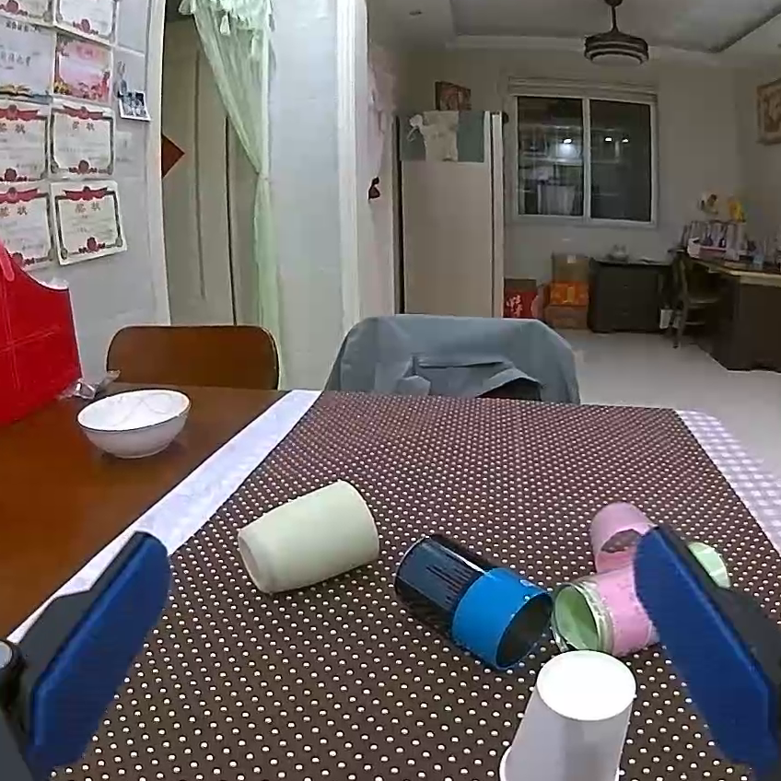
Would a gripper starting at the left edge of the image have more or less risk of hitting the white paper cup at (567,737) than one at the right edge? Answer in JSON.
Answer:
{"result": "less"}
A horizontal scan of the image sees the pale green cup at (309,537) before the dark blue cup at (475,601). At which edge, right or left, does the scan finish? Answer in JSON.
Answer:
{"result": "right"}
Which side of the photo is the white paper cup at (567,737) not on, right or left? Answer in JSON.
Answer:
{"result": "left"}
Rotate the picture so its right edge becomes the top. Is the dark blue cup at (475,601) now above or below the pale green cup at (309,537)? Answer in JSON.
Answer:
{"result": "above"}
